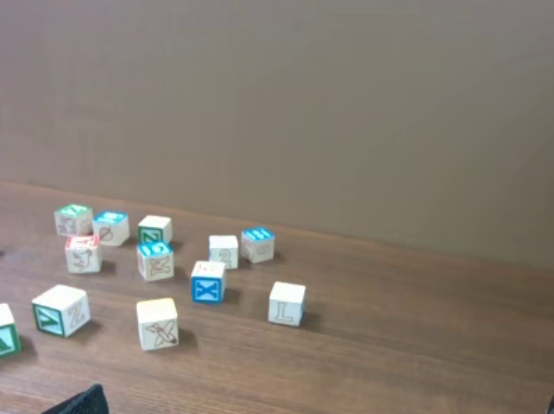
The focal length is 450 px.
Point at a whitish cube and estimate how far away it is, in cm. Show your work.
Pixel: (62, 314)
Opposite edges: (61, 285), (61, 335)
Size in the image = 335 − 285 = 50 px
Physical size ≈ 4.3 cm
Distance from the camera = focal length × physical size ÷ size in the image = 450 × 4.3 ÷ 50 = 38.7 cm
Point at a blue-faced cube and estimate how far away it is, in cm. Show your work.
Pixel: (208, 273)
Opposite edges: (206, 301), (209, 262)
Size in the image = √((209 − 206)² + (301 − 262)²) = 39 px
Physical size ≈ 3.9 cm
Distance from the camera = focal length × physical size ÷ size in the image = 450 × 3.9 ÷ 39 = 45.0 cm
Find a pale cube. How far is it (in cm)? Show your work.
Pixel: (158, 318)
Opposite edges: (155, 299), (160, 348)
Size in the image = √((160 − 155)² + (348 − 299)²) = 49 px
Physical size ≈ 4.1 cm
Distance from the camera = focal length × physical size ÷ size in the image = 450 × 4.1 ÷ 49 = 37.7 cm
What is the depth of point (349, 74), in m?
0.553
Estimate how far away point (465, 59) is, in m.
0.527
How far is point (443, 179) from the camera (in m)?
0.590
